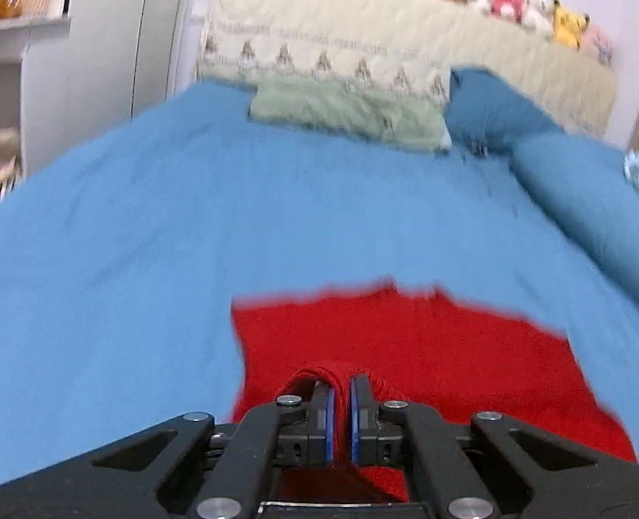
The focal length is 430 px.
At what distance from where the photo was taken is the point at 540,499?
5.6 cm

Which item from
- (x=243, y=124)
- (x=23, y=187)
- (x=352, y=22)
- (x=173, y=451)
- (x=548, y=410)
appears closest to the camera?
(x=173, y=451)

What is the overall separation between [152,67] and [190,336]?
1.50m

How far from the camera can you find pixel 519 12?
1470mm

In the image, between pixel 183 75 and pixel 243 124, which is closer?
pixel 243 124

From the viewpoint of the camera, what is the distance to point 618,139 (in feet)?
5.07

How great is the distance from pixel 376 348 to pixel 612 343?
1.371 feet

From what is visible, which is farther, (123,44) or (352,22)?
(352,22)

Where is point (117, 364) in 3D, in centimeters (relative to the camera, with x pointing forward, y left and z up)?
(36.8, 19.6, -9.7)

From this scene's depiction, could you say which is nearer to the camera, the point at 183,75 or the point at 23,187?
the point at 23,187

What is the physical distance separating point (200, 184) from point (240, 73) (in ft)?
3.42

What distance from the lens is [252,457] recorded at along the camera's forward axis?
0.08 m

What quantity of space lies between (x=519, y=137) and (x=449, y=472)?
1623 mm

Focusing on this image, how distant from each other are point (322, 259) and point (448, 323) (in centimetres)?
20.1

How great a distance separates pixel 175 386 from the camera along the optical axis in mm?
365

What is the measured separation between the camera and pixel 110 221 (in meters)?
0.58

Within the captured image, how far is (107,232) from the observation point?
558mm

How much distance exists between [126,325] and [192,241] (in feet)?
0.63

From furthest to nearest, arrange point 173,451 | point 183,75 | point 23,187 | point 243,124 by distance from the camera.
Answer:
point 183,75 > point 243,124 > point 23,187 > point 173,451

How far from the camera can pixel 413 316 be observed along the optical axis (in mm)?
522

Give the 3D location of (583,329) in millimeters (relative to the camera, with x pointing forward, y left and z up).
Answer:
(576, -417, -105)

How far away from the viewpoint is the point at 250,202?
2.404ft

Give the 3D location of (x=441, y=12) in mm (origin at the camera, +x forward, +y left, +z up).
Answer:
(1476, -474, 1016)
